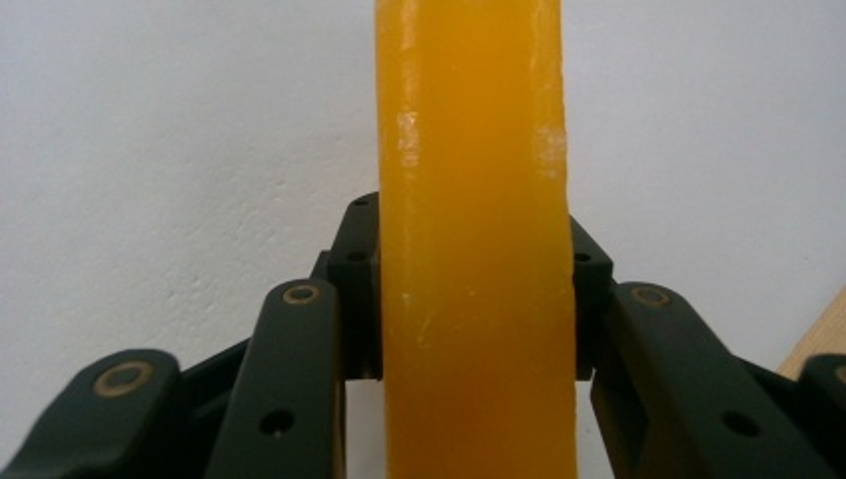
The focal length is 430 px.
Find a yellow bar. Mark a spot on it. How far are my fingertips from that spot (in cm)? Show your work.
Where the fingertips would meet: at (442, 220), depth ≈ 10.8 cm
Yellow bar: at (477, 248), depth ≈ 7.5 cm
Ahead = object depth - fingertip depth = 7.5 - 10.8 = -3.3 cm
Right of the fingertips ≈ 0.5 cm
Down from the fingertips ≈ 0.6 cm
Total distance = √(ahead² + right² + down²) = √((-3.3)² + 0.5² + 0.6²) = 3.4 cm
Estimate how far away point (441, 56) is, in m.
0.076
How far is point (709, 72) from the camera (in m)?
0.154
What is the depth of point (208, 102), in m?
0.145
